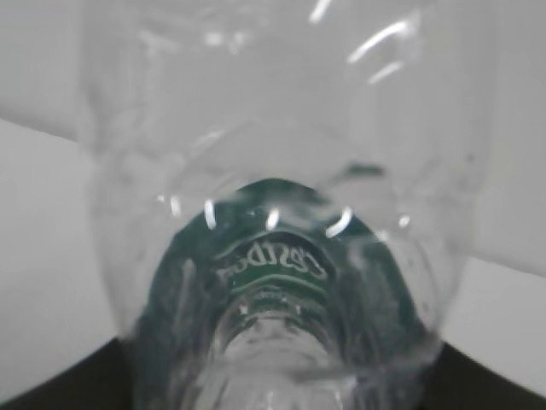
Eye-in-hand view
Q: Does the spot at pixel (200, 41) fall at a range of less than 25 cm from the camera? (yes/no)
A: no
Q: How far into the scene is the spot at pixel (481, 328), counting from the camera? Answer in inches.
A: It's about 14.3 in away.
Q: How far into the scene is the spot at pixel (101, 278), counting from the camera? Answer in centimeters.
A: Estimated at 35.4 cm.
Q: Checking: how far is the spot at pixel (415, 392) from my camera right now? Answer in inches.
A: Its depth is about 2.4 in.
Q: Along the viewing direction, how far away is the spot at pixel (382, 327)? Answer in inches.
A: It's 3.3 in away.
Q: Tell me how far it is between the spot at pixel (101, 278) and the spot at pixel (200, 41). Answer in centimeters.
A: Roughly 21.2 cm in a straight line.
